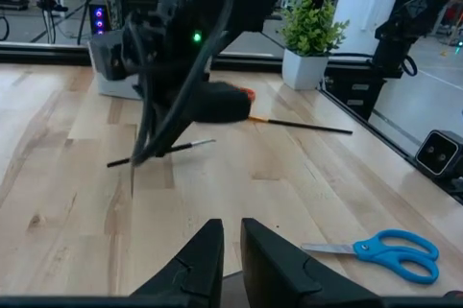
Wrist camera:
from the fingertips, is the handle at (369, 248) under 10 centimeters away
Yes or no?
No
